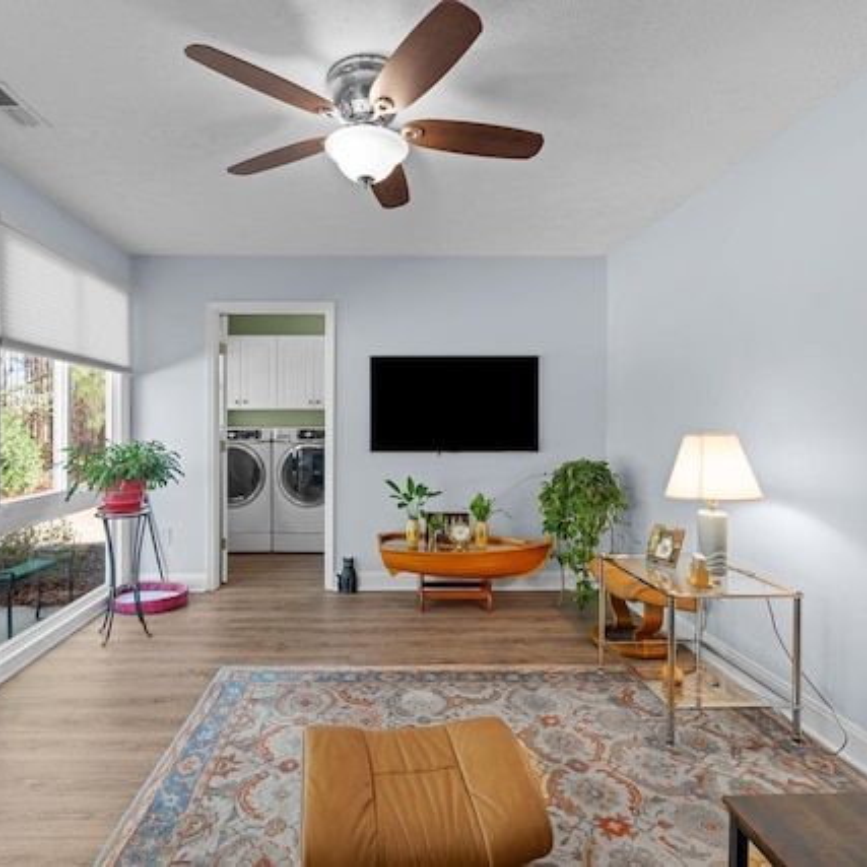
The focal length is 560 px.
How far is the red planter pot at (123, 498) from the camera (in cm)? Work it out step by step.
Endpoints: (102, 498), (144, 497)
Actual span ≈ 24.9 cm
Span in pixels = sqrt((144 - 102)^2 + (498 - 497)^2) = 42 px
Distance from the camera = focal length * actual span / span in pixels = 560 * 24.9 / 42 = 332.0 cm
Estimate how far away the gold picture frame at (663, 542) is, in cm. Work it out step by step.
Endpoints: (669, 525), (660, 565)
Actual span ≈ 19.7 cm
Span in pixels = sqrt((669 - 660)^2 + (565 - 525)^2) = 41 px
Distance from the camera = focal length * actual span / span in pixels = 560 * 19.7 / 41 = 269.1 cm
